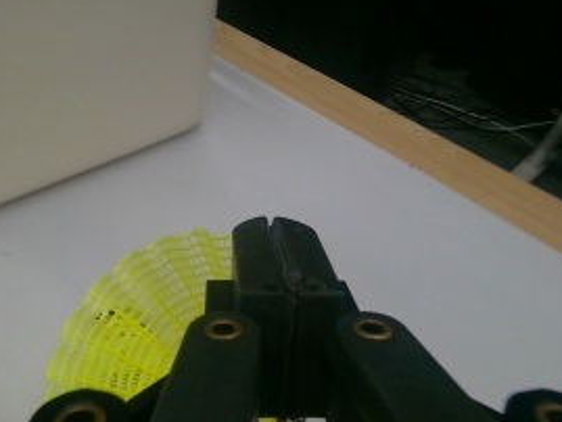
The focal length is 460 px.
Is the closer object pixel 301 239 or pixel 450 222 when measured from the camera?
pixel 301 239

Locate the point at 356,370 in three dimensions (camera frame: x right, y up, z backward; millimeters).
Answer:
(11, -24, -67)

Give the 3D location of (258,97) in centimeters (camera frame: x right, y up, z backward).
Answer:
(-2.3, 10.8, -43.4)

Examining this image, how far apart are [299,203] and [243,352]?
0.276 meters

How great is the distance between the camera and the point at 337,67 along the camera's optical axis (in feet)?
5.061

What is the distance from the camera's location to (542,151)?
155.5cm

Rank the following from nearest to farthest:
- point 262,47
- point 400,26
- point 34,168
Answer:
point 34,168 < point 262,47 < point 400,26

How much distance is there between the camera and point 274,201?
1.109 feet

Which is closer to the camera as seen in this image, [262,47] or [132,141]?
[132,141]

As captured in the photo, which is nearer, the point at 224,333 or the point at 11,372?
the point at 224,333

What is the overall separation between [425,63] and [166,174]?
1.550 meters

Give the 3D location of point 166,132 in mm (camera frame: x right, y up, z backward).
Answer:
(-92, 62, -354)

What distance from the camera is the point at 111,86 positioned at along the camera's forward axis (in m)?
0.289

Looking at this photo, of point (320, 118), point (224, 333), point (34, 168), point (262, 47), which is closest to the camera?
point (224, 333)

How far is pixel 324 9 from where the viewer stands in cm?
143.0

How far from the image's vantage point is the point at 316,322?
0.269ft

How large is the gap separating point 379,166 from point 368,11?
116.9 centimetres

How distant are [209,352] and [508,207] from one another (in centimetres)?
39.4

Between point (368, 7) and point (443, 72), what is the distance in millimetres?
441

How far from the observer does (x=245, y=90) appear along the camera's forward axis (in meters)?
0.438

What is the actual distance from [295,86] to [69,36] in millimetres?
272

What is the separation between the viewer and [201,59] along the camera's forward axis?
0.334m

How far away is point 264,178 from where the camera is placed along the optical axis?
0.354 metres
